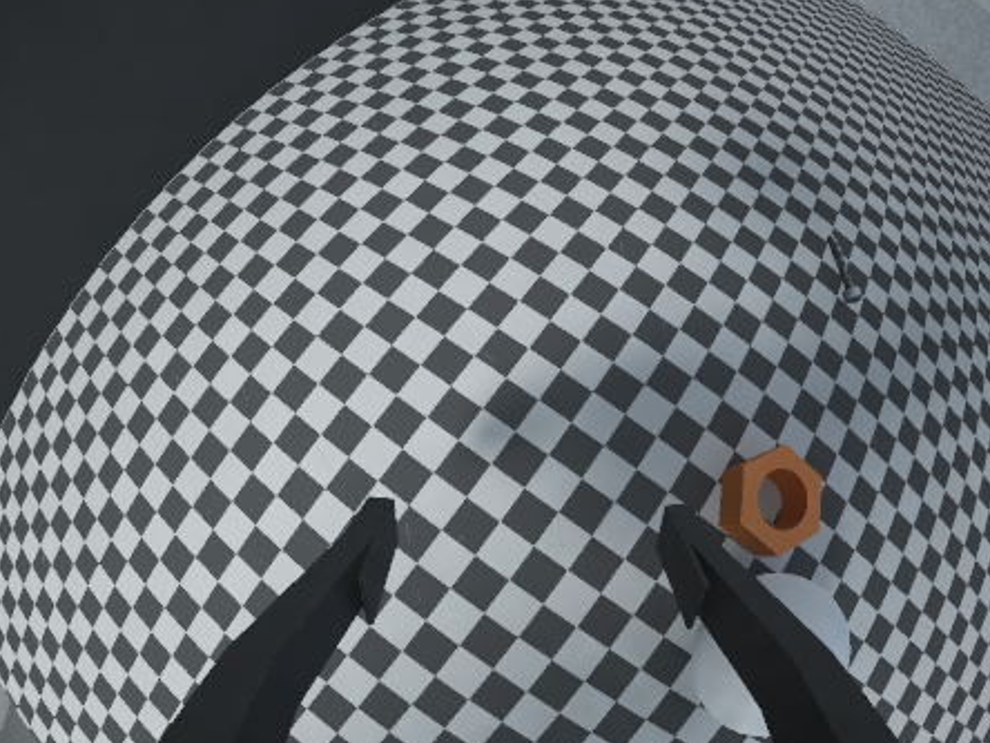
Question: Sideways, where's the nut at x=792, y=496 compared to the fingertips, in meters?
Answer: right by 0.113 m

Question: How far to go forward till I'm level with the bolt at x=848, y=291, in meters?
Answer: approximately 0.096 m

Question: How much higher or lower than the tool line is the bolt at x=848, y=291, as seen by the wrist camera, in meters?
Answer: up by 0.070 m

Question: Please state the horizontal and vertical adjustment that aligns the gripper's axis with point x=636, y=360. (in meters)
Answer: right by 0.048 m, then up by 0.030 m

Question: what in-plane offset gets the end effector aligned with point x=498, y=404 in the wrist cam view
(in meters)
Answer: left by 0.011 m, then up by 0.013 m

Question: How far past the fingertips, in the pointing direction, is the nut at x=792, y=496, in meters?
Answer: approximately 0.033 m

